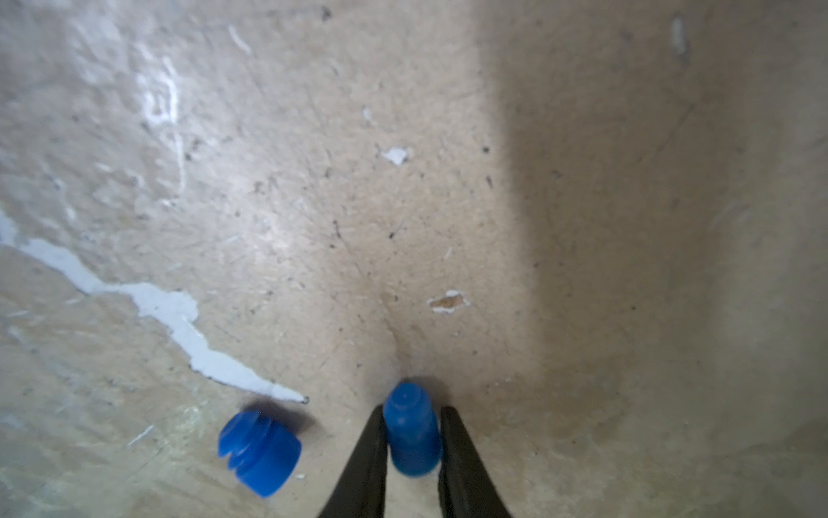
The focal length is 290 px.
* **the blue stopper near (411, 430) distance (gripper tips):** 16 mm
